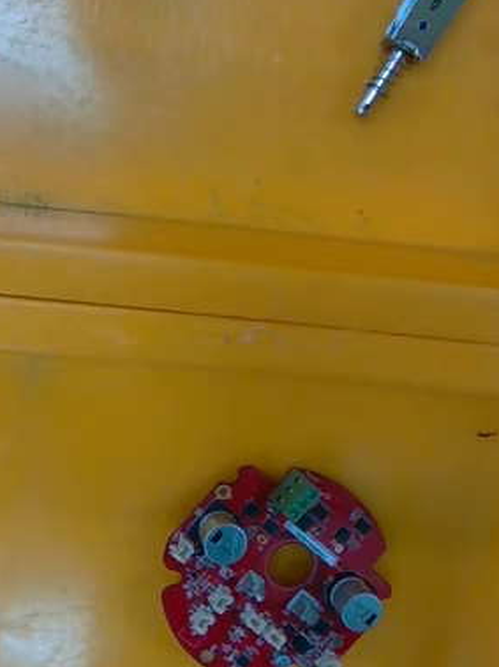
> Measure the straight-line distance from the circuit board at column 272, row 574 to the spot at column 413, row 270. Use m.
0.135
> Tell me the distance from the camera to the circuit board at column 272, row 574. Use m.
0.278
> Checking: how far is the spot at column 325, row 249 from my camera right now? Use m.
0.247
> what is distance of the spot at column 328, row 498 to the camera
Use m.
0.274
